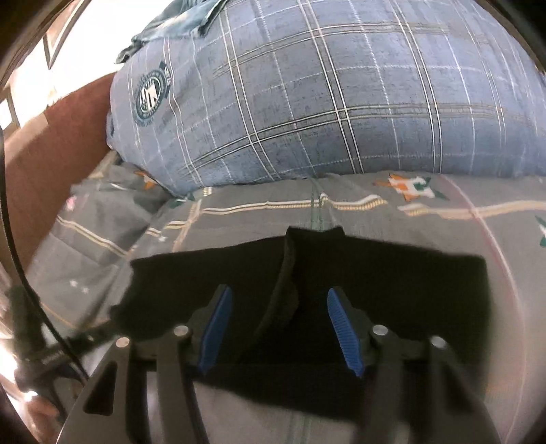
can see the big blue plaid pillow	Yes.
viewer distance to the surface at (177, 176)	42.2 centimeters.
